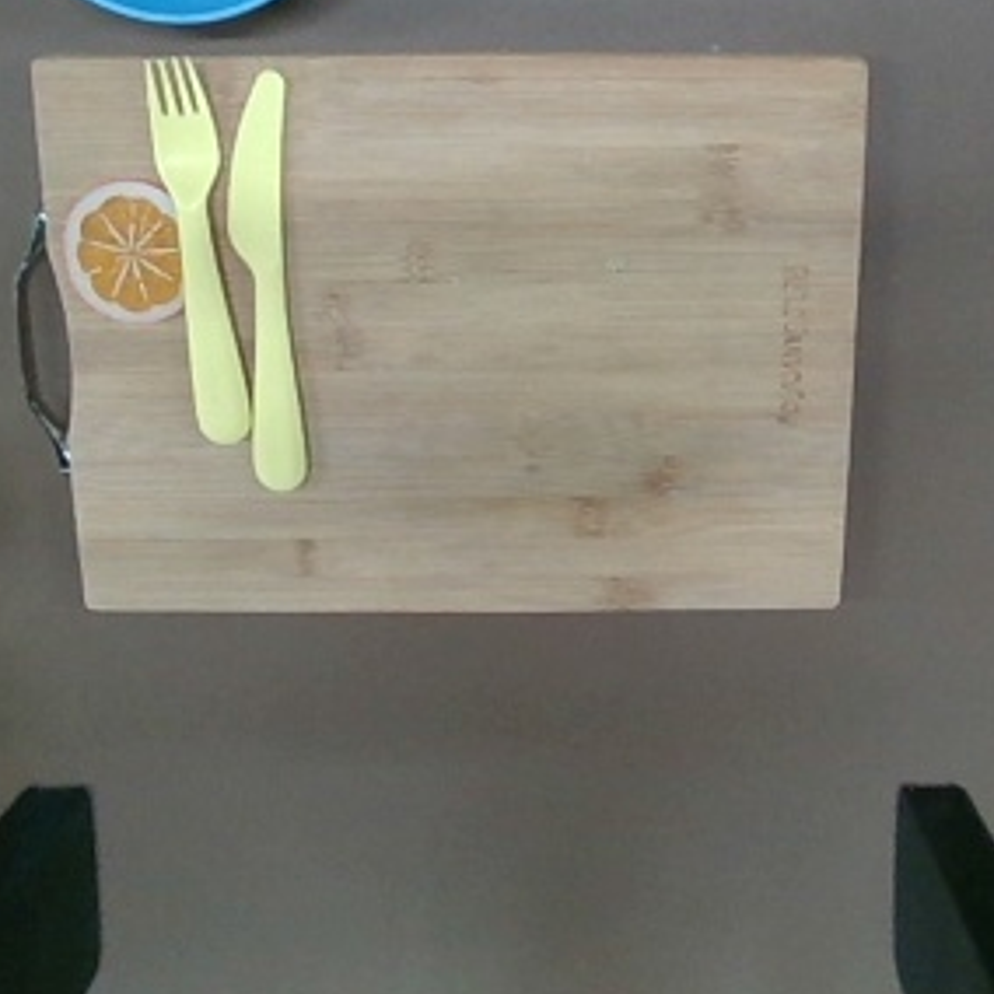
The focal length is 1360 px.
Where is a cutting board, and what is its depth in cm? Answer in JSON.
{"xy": [579, 271], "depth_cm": 55.6}
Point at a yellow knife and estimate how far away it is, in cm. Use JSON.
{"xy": [260, 148], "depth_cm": 54.0}
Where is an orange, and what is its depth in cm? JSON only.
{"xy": [120, 236], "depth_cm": 54.8}
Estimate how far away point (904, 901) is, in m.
0.147
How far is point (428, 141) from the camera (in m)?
0.542
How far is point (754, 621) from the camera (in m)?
0.609
